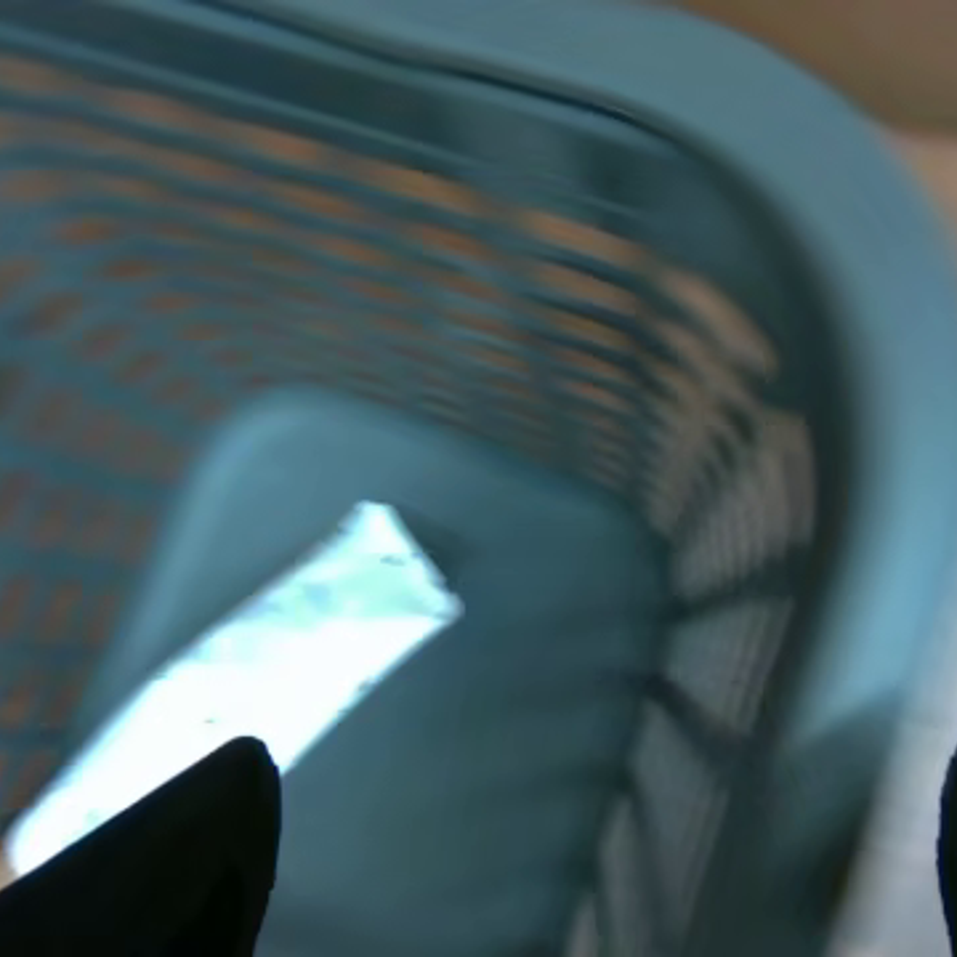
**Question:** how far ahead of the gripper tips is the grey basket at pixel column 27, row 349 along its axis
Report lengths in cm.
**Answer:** Approximately 21.7 cm.

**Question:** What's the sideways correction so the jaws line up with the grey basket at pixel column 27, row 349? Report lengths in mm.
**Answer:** Close to 198 mm left.

